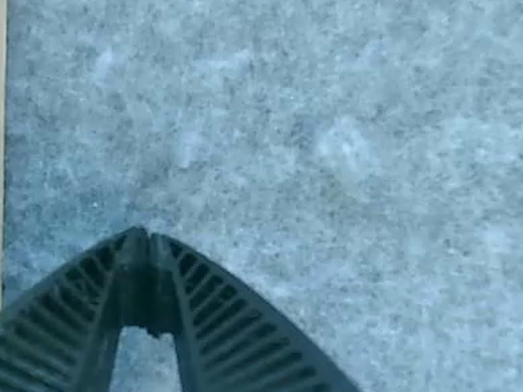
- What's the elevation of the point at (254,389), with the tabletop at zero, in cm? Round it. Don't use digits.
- Five centimetres
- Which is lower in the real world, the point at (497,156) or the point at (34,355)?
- The point at (497,156)
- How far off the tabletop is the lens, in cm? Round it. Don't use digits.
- Fourteen centimetres
